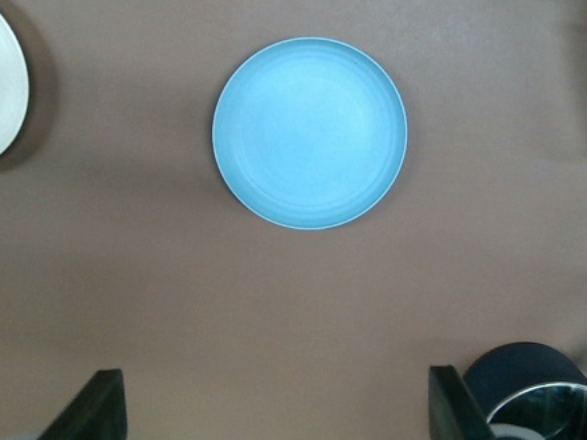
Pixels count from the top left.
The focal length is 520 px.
Which direction, right or left, would you tug the dark pot located at (542, 398) to get it nearer the middle of the image?
left

To reach the dark pot located at (542, 398) from the image centre, should the gripper move towards or away from the image's right edge?
towards

